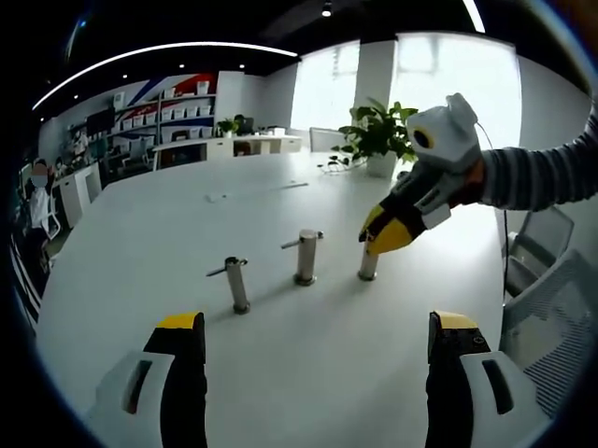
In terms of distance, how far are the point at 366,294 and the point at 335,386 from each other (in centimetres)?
12.0

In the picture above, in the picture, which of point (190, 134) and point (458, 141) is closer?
point (458, 141)

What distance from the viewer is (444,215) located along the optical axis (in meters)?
0.165

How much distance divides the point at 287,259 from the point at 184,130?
495.0cm

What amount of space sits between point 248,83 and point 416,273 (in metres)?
5.737

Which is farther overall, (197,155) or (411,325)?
(197,155)

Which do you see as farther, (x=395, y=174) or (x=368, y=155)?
(x=395, y=174)

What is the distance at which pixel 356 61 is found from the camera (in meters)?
2.378

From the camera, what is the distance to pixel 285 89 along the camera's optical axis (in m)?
3.812

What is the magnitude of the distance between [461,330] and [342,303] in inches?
5.84

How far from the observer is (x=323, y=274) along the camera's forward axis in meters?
0.246

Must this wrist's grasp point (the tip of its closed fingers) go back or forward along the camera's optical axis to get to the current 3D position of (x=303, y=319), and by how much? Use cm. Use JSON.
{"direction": "forward", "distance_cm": 6.8}

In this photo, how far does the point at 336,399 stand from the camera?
0.367 feet

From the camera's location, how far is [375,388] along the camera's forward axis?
0.119m

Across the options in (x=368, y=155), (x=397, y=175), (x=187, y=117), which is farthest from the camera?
(x=187, y=117)

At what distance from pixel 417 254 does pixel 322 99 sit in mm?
3795

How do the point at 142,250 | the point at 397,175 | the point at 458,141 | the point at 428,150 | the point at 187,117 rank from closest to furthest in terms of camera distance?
the point at 458,141
the point at 428,150
the point at 142,250
the point at 397,175
the point at 187,117

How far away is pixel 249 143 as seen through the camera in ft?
11.680

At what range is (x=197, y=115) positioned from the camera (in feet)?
11.614

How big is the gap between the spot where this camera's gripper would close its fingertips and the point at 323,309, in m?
0.086

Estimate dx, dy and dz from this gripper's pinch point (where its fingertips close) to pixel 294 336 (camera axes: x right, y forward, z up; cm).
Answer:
(-1.9, 4.9, -4.1)

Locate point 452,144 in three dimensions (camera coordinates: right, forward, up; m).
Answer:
(0.133, 0.140, 0.080)

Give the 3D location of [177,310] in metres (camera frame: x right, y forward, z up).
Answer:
(-0.143, 0.163, -0.087)

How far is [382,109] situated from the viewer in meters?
0.710

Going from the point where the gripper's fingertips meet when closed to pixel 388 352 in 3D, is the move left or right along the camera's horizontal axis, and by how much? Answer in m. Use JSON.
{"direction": "right", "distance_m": 0.069}

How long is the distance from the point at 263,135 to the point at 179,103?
268.0cm

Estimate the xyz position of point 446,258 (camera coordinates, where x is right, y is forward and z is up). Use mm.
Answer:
(246, 300, -53)
